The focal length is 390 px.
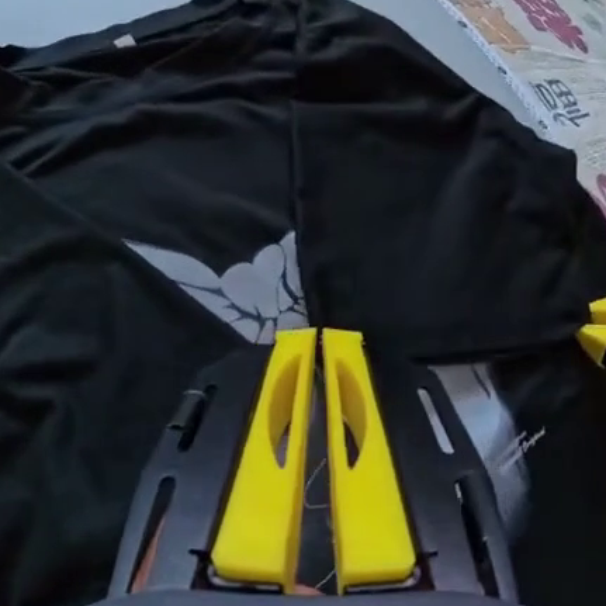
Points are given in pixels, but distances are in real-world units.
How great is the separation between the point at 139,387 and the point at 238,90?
0.648 ft

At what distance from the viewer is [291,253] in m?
0.225

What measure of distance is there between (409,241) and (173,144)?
0.159 m

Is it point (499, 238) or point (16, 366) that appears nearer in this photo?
point (16, 366)

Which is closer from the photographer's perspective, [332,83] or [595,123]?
[332,83]

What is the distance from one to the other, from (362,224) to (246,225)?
6.9cm

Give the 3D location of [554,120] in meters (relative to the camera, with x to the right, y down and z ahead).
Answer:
(0.272, -0.204, 0.353)

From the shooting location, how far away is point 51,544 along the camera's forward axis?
0.157m

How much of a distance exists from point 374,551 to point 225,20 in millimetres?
337

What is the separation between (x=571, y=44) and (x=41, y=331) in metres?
0.702

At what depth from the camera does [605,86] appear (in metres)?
0.413

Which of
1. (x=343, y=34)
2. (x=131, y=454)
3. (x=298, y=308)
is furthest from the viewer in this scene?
(x=343, y=34)

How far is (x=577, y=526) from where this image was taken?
8.32 inches

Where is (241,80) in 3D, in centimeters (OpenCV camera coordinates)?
(-4.3, -15.2, 24.6)

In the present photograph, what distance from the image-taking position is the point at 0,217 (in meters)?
0.196

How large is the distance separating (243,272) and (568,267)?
242 millimetres

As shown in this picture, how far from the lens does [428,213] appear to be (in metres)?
0.245

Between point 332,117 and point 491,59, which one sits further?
point 491,59

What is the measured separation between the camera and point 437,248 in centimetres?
23.9

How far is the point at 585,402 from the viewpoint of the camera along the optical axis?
239mm

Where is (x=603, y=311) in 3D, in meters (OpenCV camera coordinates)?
(0.223, 0.003, 0.241)

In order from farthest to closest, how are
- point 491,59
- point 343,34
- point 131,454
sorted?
point 491,59
point 343,34
point 131,454

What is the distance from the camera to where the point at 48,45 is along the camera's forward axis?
23.6cm
